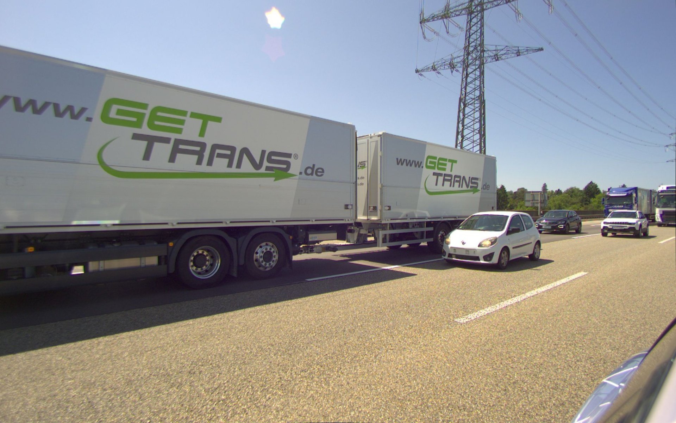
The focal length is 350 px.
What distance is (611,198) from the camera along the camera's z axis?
3815cm

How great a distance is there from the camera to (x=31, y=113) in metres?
5.02

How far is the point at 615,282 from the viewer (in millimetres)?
7226

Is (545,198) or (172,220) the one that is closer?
(172,220)

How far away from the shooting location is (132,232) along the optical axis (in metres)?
6.35

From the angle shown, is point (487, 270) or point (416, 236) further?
point (416, 236)

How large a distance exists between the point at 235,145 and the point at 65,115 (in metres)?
2.69

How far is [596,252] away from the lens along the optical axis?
40.0 ft

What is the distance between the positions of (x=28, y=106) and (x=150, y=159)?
1.67 m

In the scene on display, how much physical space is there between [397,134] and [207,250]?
6225 mm

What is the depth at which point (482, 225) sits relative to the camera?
945 cm

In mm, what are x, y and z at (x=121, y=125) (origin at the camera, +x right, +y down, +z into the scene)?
(-3524, -1308, 5811)

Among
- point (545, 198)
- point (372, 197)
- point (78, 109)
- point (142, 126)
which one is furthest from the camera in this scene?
point (545, 198)

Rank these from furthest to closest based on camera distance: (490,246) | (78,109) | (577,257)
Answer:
(577,257) → (490,246) → (78,109)

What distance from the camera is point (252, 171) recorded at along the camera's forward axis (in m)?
7.35

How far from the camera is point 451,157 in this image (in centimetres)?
1219

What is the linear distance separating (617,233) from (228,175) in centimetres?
2540

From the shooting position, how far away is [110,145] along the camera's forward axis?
5.62 meters

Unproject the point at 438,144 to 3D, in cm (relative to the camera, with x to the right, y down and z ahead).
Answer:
(353, -202, 1169)

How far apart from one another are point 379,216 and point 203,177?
16.7 ft

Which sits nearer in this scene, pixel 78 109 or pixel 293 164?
pixel 78 109

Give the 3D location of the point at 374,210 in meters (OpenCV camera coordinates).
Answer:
(1.28, 0.09, 10.96)

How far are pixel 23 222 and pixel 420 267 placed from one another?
797 centimetres
